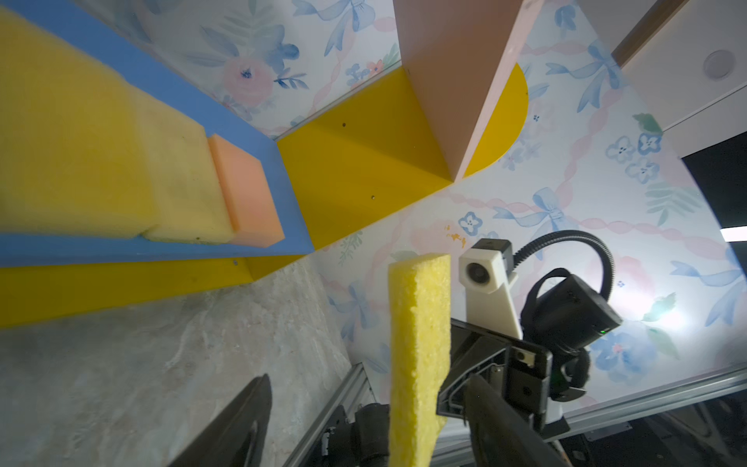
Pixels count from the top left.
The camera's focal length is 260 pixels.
the yellow sponge at 424,375 ahead of fingertips along the tool axis ... 39 mm
side offset from the gripper to the yellow sponge at 424,375 ... 34 mm to the right
